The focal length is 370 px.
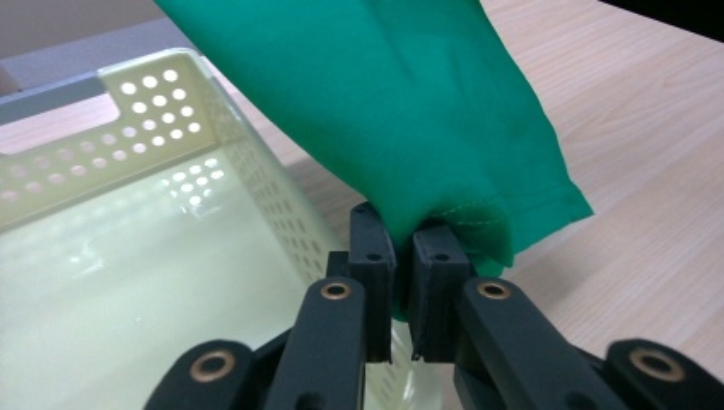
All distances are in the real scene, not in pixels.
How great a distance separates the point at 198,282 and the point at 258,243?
0.045 m

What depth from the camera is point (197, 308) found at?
227mm

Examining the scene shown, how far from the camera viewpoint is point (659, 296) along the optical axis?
221mm

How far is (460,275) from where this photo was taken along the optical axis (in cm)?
7.9

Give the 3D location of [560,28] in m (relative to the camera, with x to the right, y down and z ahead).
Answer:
(0.242, -0.215, 0.446)

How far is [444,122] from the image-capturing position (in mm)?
119

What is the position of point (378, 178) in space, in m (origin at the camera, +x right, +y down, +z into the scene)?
(0.005, -0.008, 0.106)

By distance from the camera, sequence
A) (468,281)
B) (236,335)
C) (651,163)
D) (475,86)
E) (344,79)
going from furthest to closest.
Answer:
1. (651,163)
2. (236,335)
3. (475,86)
4. (344,79)
5. (468,281)

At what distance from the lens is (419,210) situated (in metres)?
0.099

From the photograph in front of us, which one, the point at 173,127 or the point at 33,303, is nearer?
the point at 33,303

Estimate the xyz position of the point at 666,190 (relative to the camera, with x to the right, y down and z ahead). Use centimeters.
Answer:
(22.8, -1.1, 27.5)

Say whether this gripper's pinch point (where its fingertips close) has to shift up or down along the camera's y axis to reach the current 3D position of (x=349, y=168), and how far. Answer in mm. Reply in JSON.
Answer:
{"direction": "up", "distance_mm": 19}

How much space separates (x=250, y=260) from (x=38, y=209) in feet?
0.571

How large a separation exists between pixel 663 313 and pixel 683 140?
0.586ft

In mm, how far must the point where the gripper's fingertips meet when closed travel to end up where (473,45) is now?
90

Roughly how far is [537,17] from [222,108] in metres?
0.422

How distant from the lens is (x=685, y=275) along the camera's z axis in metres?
0.229

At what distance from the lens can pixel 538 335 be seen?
5.9 centimetres

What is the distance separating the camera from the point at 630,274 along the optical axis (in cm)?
23.1

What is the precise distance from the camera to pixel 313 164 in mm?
307

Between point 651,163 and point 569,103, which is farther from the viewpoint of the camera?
point 569,103

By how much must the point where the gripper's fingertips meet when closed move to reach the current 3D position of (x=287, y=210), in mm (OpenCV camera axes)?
(-49, -5, 84)

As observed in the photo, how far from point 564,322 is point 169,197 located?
28.6 cm

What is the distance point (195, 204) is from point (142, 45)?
2.081 metres

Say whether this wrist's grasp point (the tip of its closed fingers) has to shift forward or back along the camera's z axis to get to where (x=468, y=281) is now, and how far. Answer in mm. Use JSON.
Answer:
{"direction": "back", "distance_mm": 38}

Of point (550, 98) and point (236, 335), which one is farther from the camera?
point (550, 98)

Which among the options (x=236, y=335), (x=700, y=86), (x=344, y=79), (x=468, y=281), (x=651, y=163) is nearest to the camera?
(x=468, y=281)
